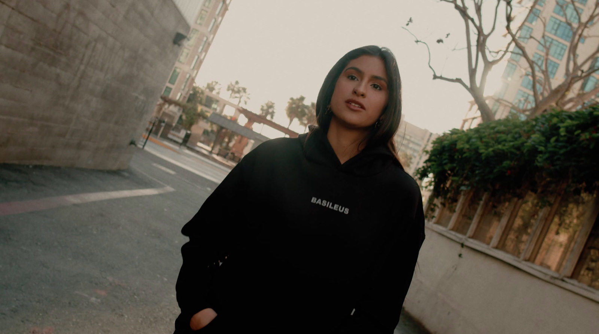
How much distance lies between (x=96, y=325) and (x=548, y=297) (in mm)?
4898

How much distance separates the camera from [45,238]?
416 cm

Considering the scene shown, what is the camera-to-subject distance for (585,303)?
4.58 m

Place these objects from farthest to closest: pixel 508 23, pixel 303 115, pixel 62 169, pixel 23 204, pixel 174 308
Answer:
pixel 303 115 > pixel 508 23 > pixel 62 169 > pixel 23 204 > pixel 174 308

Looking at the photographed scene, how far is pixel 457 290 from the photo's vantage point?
22.0ft

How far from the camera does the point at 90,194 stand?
6703 millimetres

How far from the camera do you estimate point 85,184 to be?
7.20 meters

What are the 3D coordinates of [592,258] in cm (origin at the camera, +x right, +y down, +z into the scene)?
(345, 108, 498)

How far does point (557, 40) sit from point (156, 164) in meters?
51.3

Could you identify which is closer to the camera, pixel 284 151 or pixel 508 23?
pixel 284 151

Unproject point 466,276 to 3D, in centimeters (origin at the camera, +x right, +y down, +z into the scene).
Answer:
(264, 173, 668)

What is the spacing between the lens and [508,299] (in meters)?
5.58

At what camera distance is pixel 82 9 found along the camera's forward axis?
6219 mm

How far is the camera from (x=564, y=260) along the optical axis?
5273 mm

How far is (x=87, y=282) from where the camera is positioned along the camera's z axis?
11.6ft

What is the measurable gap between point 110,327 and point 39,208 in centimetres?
274

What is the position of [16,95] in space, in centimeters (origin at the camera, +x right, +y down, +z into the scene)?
(-383, -97, 572)

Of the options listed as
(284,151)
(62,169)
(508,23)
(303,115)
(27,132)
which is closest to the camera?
(284,151)

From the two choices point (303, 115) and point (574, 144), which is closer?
point (574, 144)

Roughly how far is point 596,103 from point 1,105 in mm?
7899

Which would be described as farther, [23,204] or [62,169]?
[62,169]

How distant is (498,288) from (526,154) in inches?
74.8

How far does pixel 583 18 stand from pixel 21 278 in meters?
51.5
